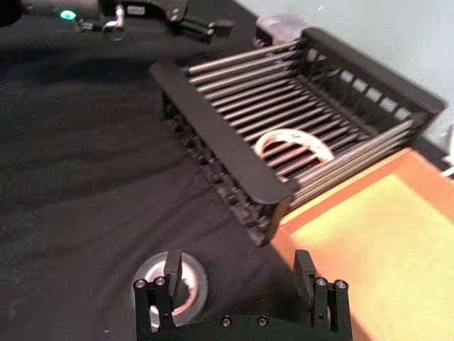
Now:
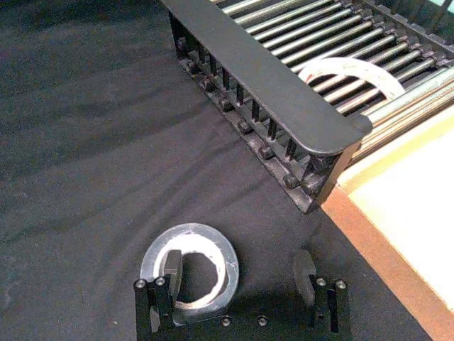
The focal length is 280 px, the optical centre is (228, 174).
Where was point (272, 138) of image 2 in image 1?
[237, 188]
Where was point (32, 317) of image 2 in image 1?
[35, 327]
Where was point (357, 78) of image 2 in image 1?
[301, 145]
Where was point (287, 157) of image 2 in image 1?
[247, 203]
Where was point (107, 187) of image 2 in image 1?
[102, 221]
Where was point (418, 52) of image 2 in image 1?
[347, 128]
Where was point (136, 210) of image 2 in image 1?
[126, 241]
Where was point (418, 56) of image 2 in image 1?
[346, 131]
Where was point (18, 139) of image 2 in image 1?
[24, 178]
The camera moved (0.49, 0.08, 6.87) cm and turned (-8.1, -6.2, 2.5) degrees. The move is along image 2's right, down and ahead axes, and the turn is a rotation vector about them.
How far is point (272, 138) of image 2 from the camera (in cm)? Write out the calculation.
Match in image 1: (237, 188)
Lens distortion: small
With the camera's turn undone = (237, 188) rotated by (8.1, 6.2, -2.5) degrees = (267, 147)
Parallax in y = 147 − 138 = 9 px, too small to triangulate
Estimated depth ≈ 21.5 cm
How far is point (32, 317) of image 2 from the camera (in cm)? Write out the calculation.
Match in image 1: (35, 327)
Lens distortion: small
With the camera's turn undone = (35, 327) rotated by (8.1, 6.2, -2.5) degrees = (92, 278)
Parallax in x = 92 − 32 = 60 px
Pixels from centre = 92 − 228 = -136 px
Depth = (focal length × move right − pixels from centre × move ahead) ÷ parallax = (280 × 0.49 − (-136) × 6.87) ÷ 60 = (137.2 − (-934.32)) ÷ 60 = 1071.52 ÷ 60 = 17.9 cm
